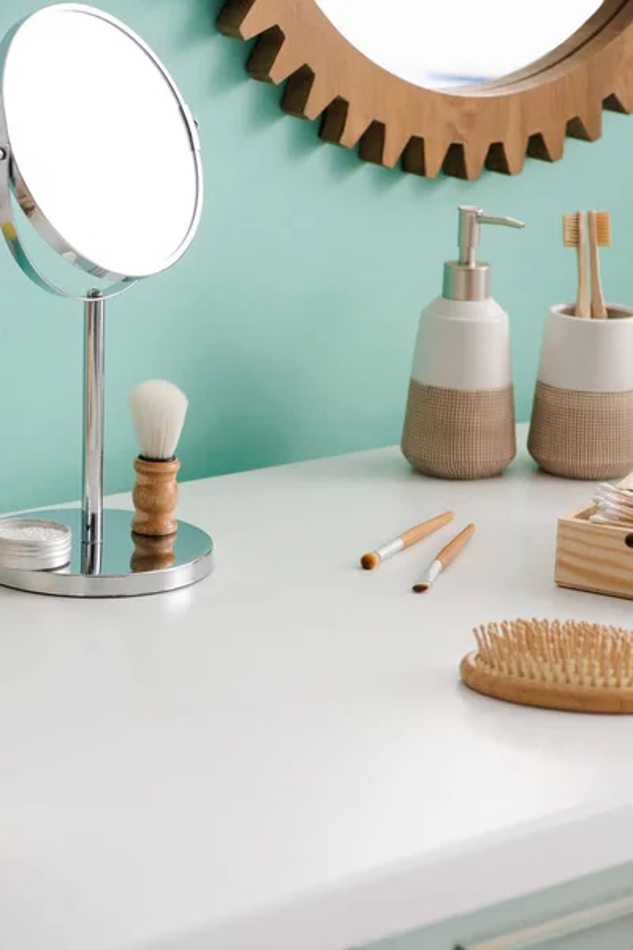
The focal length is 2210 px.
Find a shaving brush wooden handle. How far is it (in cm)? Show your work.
Location: (155, 497)
Edges: (154, 535), (157, 463)
Size in pixels = √((157 − 154)² + (535 − 463)²) = 72 px
Real size ≈ 4.8 cm
Depth = focal length × real size / size in pixels = 2210 × 4.8 / 72 = 147.3 cm
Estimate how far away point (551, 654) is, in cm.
125.9
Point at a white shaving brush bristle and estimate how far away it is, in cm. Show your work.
Location: (159, 418)
Edges: (157, 380), (159, 461)
Size in pixels = √((159 − 157)² + (461 − 380)²) = 81 px
Real size ≈ 5.3 cm
Depth = focal length × real size / size in pixels = 2210 × 5.3 / 81 = 144.6 cm
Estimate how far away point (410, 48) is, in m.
1.75
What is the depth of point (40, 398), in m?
1.60
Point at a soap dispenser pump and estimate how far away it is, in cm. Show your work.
Location: (462, 371)
Edges: (456, 475), (475, 209)
Size in pixels = √((475 − 456)² + (475 − 209)²) = 267 px
Real size ≈ 19.9 cm
Depth = focal length × real size / size in pixels = 2210 × 19.9 / 267 = 164.7 cm
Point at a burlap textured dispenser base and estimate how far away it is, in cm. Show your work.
Location: (459, 431)
Edges: (404, 428), (515, 434)
Size in pixels = √((515 − 404)² + (434 − 428)²) = 111 px
Real size ≈ 8.3 cm
Depth = focal length × real size / size in pixels = 2210 × 8.3 / 111 = 165.3 cm
